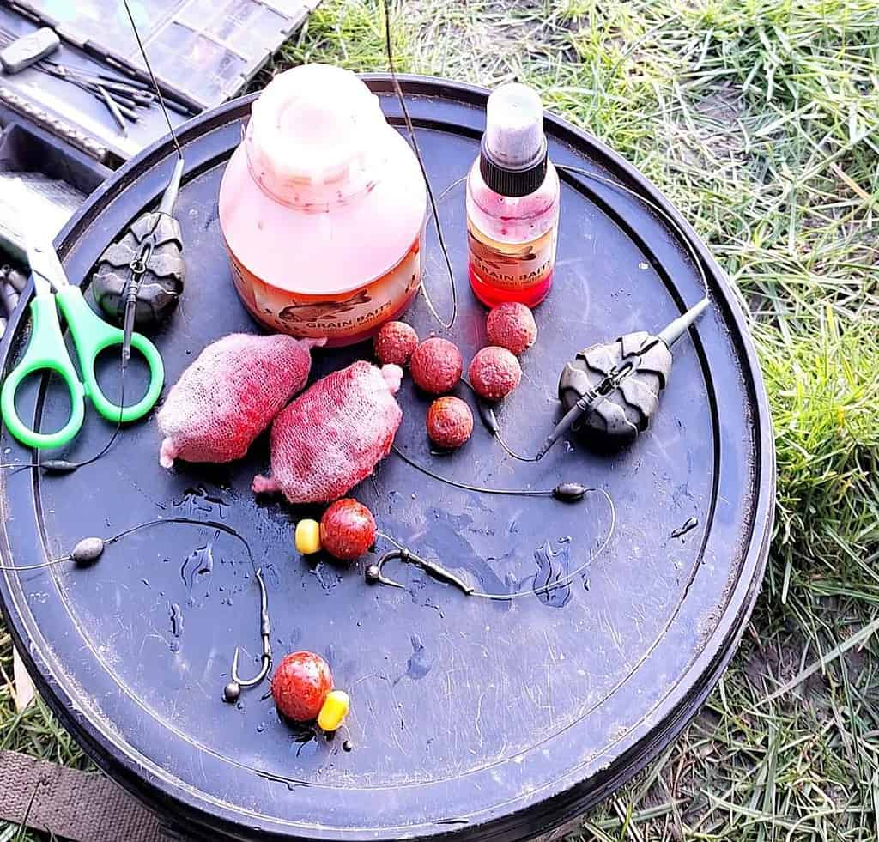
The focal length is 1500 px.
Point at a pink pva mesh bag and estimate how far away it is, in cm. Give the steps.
Position in the image: (230, 396)
Edge pixels: (160, 454), (322, 340)
Apparent size = sqrt((322 - 160)^2 + (454 - 340)^2) = 198 px
Physical size ≈ 7.6 cm
Distance from the camera = focal length * physical size / apparent size = 1500 * 7.6 / 198 = 57.6 cm
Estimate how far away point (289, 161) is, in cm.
53.1
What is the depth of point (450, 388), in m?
0.597
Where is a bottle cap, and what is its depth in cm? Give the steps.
Position in the image: (316, 136)
Edge pixels: (281, 199), (349, 71)
Apparent size = sqrt((349 - 281)^2 + (199 - 71)^2) = 145 px
Physical size ≈ 5.2 cm
Distance from the camera = focal length * physical size / apparent size = 1500 * 5.2 / 145 = 53.8 cm
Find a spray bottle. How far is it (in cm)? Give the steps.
Position in the image: (512, 202)
Edge pixels: (511, 300), (514, 82)
Apparent size = sqrt((514 - 511)^2 + (300 - 82)^2) = 218 px
Physical size ≈ 8.3 cm
Distance from the camera = focal length * physical size / apparent size = 1500 * 8.3 / 218 = 57.1 cm
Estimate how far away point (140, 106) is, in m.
0.765
